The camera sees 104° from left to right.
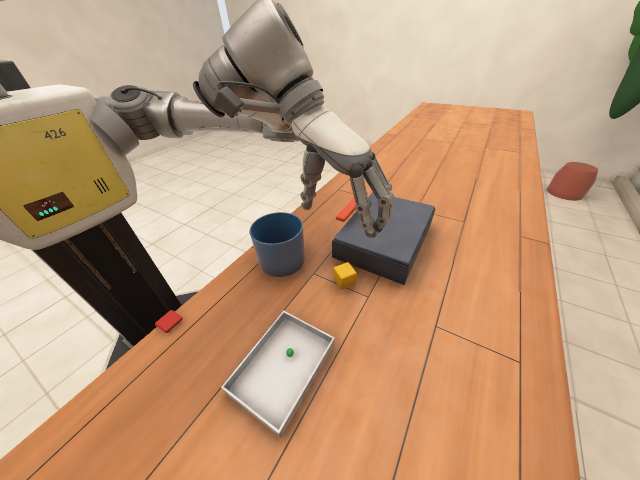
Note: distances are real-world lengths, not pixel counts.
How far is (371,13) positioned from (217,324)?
3.54 m

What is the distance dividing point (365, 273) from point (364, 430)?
0.26 metres

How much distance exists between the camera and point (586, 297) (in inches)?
58.81

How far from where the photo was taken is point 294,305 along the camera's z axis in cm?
46.0

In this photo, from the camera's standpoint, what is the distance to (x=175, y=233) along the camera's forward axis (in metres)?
2.12

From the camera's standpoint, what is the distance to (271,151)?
11.401ft

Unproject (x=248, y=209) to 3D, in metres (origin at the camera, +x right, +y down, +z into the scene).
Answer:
(-0.674, -0.287, 2.365)

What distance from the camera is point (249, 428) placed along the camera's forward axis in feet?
1.05

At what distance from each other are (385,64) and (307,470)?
3.58 m

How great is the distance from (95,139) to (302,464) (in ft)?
2.49

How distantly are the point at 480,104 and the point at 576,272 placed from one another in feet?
6.42

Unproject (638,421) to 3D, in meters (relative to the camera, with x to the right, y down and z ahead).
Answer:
(1.309, 0.746, 1.031)

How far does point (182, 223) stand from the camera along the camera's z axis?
2228mm

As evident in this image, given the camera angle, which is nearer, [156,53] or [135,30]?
[135,30]

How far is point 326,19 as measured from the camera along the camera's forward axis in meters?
2.97

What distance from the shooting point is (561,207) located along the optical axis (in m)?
2.21

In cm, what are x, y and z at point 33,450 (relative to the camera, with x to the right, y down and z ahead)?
(-35.4, 26.0, 31.0)

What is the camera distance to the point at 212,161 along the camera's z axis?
3279 mm

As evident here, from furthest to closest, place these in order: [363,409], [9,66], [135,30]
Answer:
[135,30] > [9,66] > [363,409]

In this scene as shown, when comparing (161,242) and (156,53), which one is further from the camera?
(156,53)

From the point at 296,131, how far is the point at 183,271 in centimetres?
176.8

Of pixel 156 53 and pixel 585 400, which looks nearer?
pixel 585 400

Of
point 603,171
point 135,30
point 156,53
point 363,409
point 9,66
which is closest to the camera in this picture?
point 363,409
